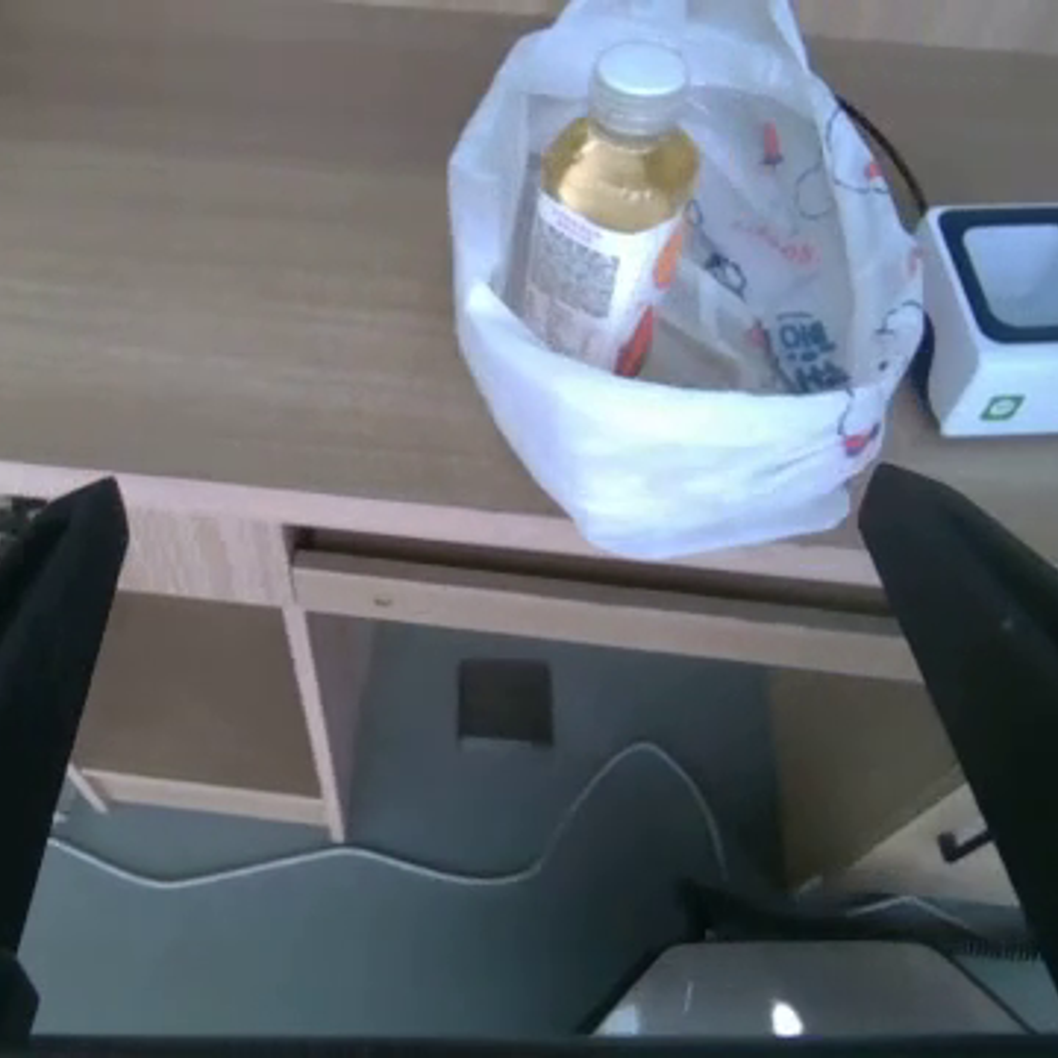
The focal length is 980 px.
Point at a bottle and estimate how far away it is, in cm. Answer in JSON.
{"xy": [624, 157], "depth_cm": 38.2}
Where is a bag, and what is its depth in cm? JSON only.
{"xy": [683, 471], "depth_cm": 38.0}
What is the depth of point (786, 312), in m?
0.515
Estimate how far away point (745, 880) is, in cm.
101.4
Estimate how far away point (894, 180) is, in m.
0.602
